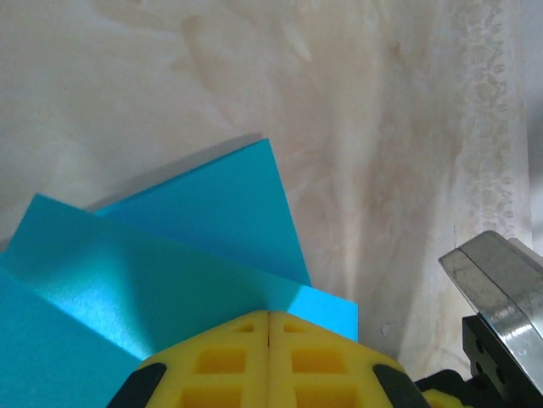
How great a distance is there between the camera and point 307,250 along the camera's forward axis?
0.438 feet

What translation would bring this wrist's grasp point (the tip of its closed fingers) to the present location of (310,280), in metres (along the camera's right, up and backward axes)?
(0.017, 0.004, -0.041)

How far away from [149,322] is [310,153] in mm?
90

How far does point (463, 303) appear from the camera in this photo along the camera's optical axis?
270 millimetres

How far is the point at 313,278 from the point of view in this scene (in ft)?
0.447

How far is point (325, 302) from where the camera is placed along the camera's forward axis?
0.360ft

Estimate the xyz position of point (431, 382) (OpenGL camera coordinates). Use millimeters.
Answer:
(76, -80, -151)

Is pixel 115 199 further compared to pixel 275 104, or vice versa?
pixel 275 104

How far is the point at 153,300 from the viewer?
0.070 meters

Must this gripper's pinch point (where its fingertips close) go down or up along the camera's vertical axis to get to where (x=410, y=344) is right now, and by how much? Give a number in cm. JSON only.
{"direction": "down", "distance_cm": 4.9}

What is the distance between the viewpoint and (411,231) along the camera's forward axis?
0.201m

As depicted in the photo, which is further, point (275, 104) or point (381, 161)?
point (381, 161)

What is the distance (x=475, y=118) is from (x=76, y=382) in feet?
1.102

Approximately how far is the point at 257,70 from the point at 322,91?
3.7 centimetres

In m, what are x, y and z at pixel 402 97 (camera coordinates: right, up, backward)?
(0.079, 0.063, -0.192)

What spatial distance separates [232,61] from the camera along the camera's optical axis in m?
0.107

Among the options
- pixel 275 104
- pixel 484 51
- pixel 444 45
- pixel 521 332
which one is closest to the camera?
pixel 521 332

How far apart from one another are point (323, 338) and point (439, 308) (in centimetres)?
19.9

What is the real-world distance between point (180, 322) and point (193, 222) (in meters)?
0.025

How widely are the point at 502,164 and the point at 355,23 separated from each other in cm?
30.2

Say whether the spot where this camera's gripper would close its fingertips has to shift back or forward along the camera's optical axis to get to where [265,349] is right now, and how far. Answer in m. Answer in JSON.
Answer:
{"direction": "back", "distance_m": 0.024}

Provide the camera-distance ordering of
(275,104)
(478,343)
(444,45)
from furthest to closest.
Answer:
1. (444,45)
2. (478,343)
3. (275,104)

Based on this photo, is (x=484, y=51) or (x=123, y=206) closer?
(x=123, y=206)

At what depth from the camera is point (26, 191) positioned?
0.229ft

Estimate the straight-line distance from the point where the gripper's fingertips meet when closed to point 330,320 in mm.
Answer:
27

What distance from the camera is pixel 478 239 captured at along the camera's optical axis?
125 millimetres

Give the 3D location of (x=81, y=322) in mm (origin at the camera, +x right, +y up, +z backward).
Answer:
(-35, -22, -62)
